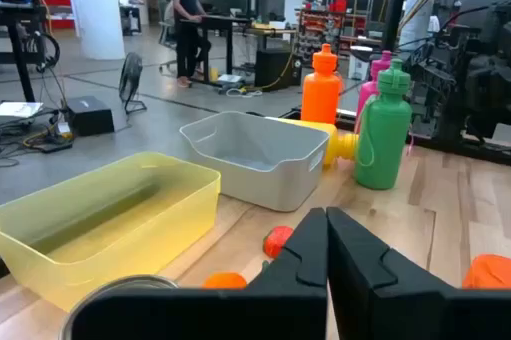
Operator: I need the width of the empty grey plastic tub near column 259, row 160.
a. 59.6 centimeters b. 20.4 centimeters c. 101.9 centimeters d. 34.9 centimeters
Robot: b. 20.4 centimeters
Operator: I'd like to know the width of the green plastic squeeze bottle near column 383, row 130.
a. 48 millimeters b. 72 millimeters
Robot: b. 72 millimeters
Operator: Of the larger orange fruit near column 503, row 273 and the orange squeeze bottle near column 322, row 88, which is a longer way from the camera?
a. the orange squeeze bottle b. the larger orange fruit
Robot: a. the orange squeeze bottle
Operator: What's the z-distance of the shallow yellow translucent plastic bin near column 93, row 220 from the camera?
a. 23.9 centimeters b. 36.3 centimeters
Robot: b. 36.3 centimeters
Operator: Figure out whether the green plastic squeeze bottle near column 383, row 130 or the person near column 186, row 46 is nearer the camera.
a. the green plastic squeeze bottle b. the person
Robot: a. the green plastic squeeze bottle
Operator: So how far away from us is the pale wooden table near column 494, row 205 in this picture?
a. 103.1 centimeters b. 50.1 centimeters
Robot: b. 50.1 centimeters
